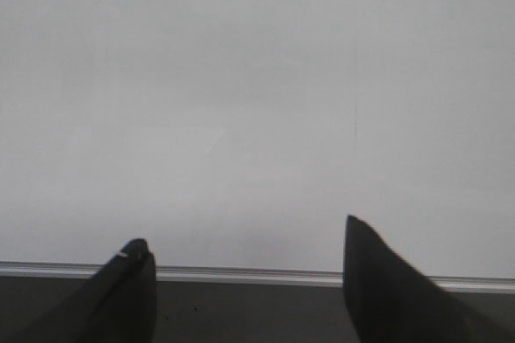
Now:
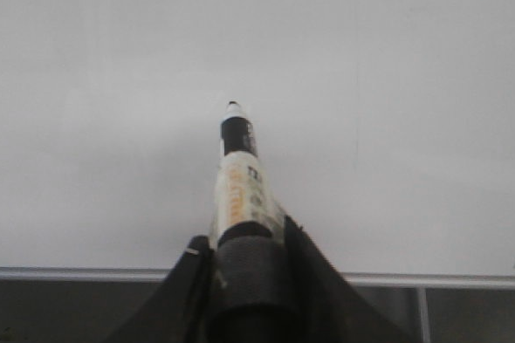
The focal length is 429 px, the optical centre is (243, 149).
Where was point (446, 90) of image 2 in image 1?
[440, 68]
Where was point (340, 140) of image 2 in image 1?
[341, 121]
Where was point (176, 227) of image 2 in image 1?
[177, 218]
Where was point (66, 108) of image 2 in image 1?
[79, 83]
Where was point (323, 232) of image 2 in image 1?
[324, 226]
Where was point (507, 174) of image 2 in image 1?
[504, 161]
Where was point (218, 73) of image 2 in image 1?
[225, 48]
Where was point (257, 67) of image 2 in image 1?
[261, 42]
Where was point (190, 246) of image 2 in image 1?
on the gripper
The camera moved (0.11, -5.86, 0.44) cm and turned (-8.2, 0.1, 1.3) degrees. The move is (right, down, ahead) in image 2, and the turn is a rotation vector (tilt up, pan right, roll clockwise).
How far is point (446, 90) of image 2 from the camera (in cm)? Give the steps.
Match in image 1: (440, 68)
Lens distortion: small
With the camera's turn undone = (440, 68) rotated by (8.2, -0.1, -1.3) degrees = (444, -2)
Disparity in y = -2 - 90 = -92 px
Pixels from centre = -2 - 149 = -151 px
Depth = (focal length * move down - pixels from centre * move ahead) / disparity = (429 * (-5.86) - (-151) * 0.44) / (-92) = (-2513.94 - (-66.44)) / (-92) = -2447.5 / (-92) = 26.6 cm
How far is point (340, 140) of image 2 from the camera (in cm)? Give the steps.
Match in image 1: (341, 121)
Lens distortion: small
With the camera's turn undone = (341, 121) rotated by (8.2, -0.1, -1.3) degrees = (341, 56)
Disparity in y = 56 - 140 = -84 px
Pixels from centre = 56 - 149 = -93 px
Depth = (focal length * move down - pixels from centre * move ahead) / disparity = (429 * (-5.86) - (-93) * 0.44) / (-84) = (-2513.94 - (-40.92)) / (-84) = -2473.02 / (-84) = 29.4 cm
